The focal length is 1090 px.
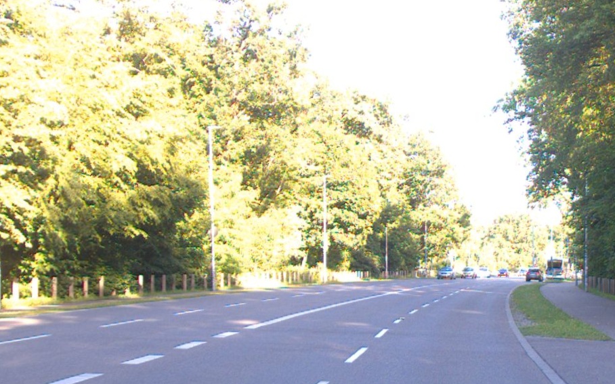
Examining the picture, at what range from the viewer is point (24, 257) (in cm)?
4121

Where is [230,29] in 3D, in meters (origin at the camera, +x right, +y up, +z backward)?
(-5.18, 10.59, -76.90)

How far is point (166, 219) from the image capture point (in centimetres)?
4737

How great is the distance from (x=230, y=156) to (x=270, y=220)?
5877 mm

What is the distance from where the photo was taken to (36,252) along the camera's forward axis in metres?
40.2

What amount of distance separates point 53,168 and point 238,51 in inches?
1619

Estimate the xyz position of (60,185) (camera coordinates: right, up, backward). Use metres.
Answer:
(-8.17, 0.17, -37.73)

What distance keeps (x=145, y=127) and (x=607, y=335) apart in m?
24.4

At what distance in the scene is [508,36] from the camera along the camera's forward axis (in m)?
75.8

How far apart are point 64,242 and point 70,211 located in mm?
2657

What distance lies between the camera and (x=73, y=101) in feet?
137

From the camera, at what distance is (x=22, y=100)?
35.3 meters

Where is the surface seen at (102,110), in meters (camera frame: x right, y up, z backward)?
(-7.54, 2.85, -42.04)

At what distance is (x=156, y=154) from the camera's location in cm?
4224

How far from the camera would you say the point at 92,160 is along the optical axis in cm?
4057

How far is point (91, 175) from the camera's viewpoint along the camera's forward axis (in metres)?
41.6
